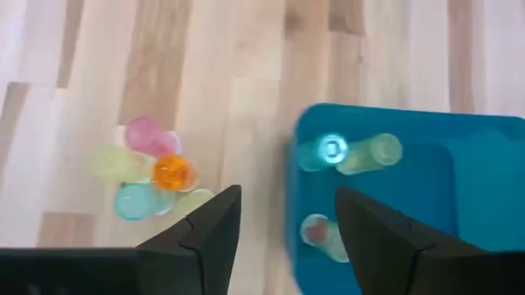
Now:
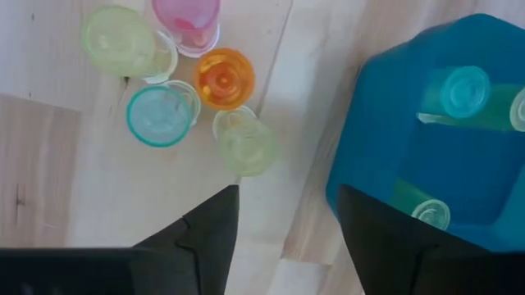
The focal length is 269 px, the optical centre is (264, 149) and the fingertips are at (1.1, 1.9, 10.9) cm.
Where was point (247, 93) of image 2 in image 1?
[189, 178]
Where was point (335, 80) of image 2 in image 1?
[270, 159]
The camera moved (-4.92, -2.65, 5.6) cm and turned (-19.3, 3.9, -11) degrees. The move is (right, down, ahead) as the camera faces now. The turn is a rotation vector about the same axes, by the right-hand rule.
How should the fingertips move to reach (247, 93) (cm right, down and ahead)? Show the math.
In image 1: (189, 178)
Lens distortion: small
With the camera's turn undone = (189, 178) rotated by (19.3, -3.9, 11) degrees = (171, 69)
Disparity in x = 171 - 247 = -76 px
Pixels from centre = 171 - 264 = -93 px
Depth = (focal length * move right - pixels from centre * move ahead) / disparity = (269 * (-4.92) - (-93) * 5.6) / (-76) = (-1323.48 - (-520.8)) / (-76) = -802.68 / (-76) = 10.6 cm
Right of the camera = (x - centre x) * depth / focal length = (247 - 264) * 10.6 / 269 = -0.7 cm
Down from the camera = (y - centre y) * depth / focal length = (93 - 149) * 10.6 / 269 = -2.2 cm
From the fingertips = (right, down, depth) - fingertips = (-0.7, -2.2, 10.6) - (1.1, 1.9, 10.9) = (-1.8, -4.1, -0.3) cm
Is that point where the fingertips would close? no
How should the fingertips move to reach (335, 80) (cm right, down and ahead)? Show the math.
In image 1: (270, 159)
Lens distortion: small
With the camera's turn undone = (270, 159) rotated by (19.3, -3.9, 11) degrees = (258, 66)
Disparity in x = 258 - 335 = -77 px
Pixels from centre = 258 - 264 = -6 px
Depth = (focal length * move right - pixels from centre * move ahead) / disparity = (269 * (-4.92) - (-6) * 5.6) / (-77) = (-1323.48 - (-33.6)) / (-77) = -1289.88 / (-77) = 16.8 cm
Right of the camera = (x - centre x) * depth / focal length = (335 - 264) * 16.8 / 269 = 4.4 cm
Down from the camera = (y - centre y) * depth / focal length = (80 - 149) * 16.8 / 269 = -4.3 cm
From the fingertips = (right, down, depth) - fingertips = (4.4, -4.3, 16.8) - (1.1, 1.9, 10.9) = (3.3, -6.2, 5.9) cm
Is that point where the fingertips would close? no
